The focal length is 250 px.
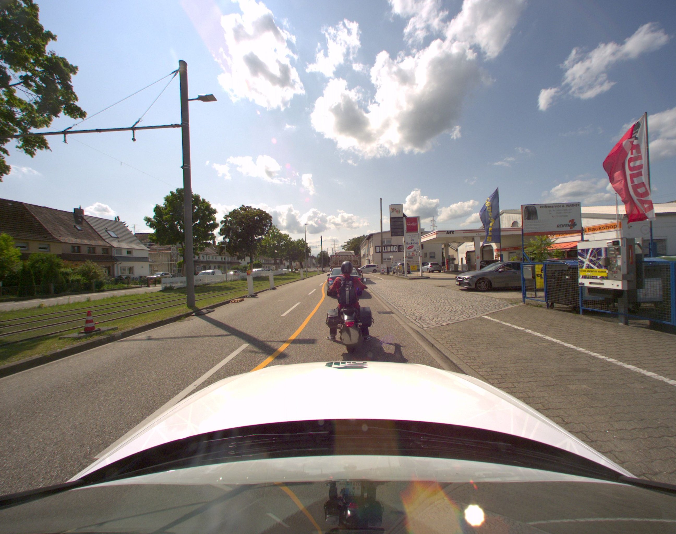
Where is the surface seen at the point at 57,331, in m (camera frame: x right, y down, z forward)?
(-8.22, 1.88, 7.28)

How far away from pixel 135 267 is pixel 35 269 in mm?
19552

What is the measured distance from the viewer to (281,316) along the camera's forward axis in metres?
7.96

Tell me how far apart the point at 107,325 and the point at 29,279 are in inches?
789

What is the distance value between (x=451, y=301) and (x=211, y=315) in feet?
28.6

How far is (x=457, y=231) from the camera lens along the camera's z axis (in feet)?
92.8

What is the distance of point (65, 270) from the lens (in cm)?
2297

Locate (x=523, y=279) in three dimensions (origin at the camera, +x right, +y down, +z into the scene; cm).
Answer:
(590, 45, 825)

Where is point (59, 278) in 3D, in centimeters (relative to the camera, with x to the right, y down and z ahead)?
(-2317, 106, 2071)

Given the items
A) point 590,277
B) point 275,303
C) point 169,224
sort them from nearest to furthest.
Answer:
point 590,277 → point 275,303 → point 169,224

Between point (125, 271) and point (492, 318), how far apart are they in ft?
160

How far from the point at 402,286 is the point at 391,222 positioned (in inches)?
424

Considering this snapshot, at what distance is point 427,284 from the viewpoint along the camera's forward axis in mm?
17120

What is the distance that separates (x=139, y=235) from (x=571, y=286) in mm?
65013

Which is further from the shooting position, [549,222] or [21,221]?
[21,221]

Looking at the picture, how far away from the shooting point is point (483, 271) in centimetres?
1227

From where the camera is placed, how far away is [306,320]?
733cm

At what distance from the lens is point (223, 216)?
134 ft

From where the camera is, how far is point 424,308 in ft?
27.5

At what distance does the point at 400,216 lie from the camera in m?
25.4

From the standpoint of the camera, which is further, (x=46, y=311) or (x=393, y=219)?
(x=393, y=219)

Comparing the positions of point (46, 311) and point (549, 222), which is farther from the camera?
point (46, 311)

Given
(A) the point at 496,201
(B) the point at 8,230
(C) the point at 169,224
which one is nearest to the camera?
(A) the point at 496,201
